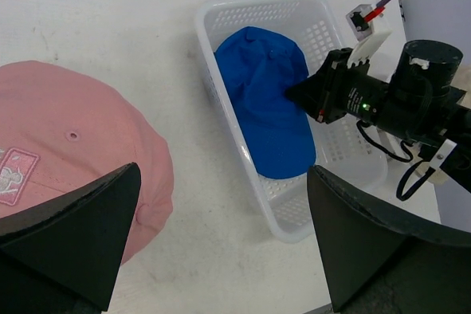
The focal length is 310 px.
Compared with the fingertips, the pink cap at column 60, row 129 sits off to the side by 10.2 centimeters left.
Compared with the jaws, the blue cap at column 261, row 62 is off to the right.
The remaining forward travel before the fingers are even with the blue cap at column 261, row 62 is 30.3 centimeters.
